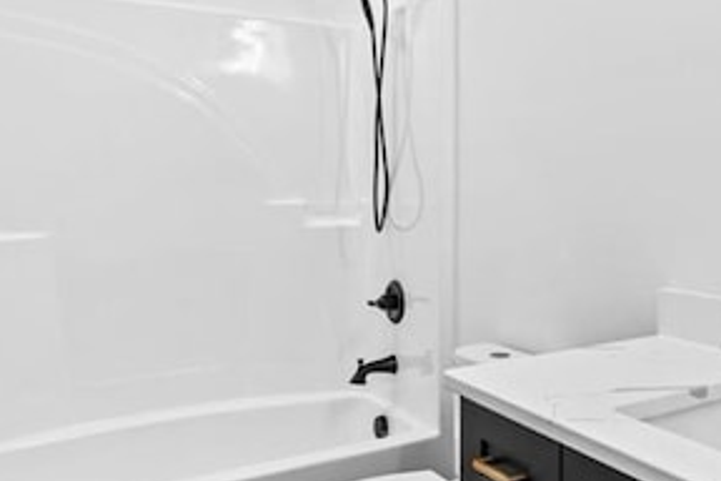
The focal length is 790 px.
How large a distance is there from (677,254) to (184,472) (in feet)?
6.49

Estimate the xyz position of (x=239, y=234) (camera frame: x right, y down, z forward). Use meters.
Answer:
(-0.43, -0.03, 3.08)

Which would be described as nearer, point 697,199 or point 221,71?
point 697,199

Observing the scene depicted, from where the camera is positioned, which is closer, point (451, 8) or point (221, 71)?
point (451, 8)

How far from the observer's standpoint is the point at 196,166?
3013 mm

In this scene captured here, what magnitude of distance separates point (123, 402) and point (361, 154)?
1213 mm

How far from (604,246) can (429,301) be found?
0.86 m

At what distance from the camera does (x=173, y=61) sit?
117 inches

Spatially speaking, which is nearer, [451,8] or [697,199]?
[697,199]

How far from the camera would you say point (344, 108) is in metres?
3.21

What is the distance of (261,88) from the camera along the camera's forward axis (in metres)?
3.09

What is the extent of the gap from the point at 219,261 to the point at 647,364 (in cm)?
197

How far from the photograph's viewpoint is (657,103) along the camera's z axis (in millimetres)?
1629

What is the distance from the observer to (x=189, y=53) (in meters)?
2.98

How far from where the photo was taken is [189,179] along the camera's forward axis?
3004 millimetres

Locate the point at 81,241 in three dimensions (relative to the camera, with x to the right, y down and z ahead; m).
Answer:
(-0.90, 0.00, 2.87)

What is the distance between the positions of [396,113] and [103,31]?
101 centimetres

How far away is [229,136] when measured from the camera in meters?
3.05

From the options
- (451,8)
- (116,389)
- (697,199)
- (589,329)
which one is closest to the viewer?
(697,199)

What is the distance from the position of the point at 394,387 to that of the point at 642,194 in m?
1.45

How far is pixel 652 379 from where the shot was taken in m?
1.28

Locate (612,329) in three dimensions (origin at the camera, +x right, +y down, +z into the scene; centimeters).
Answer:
(60, 21, 181)

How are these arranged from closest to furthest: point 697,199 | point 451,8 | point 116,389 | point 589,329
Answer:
point 697,199
point 589,329
point 451,8
point 116,389
